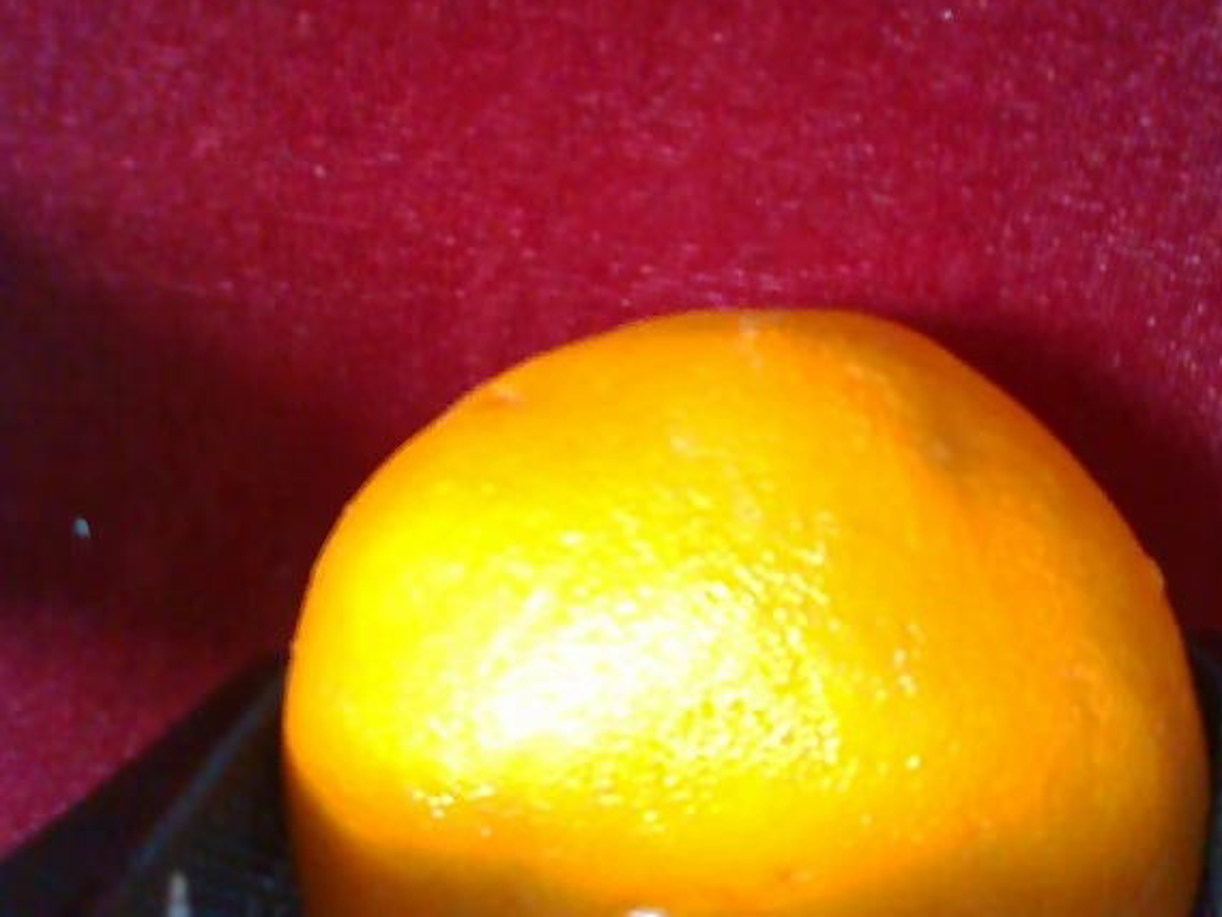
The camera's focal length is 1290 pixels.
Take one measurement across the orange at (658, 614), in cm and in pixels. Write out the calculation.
Actual size ≈ 6.7 cm
Edges: (301, 614), (1171, 614)
Size in pixels = 1171 − 301 = 870 px
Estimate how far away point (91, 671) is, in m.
0.16
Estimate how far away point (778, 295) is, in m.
0.13
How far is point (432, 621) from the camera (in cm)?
9.1
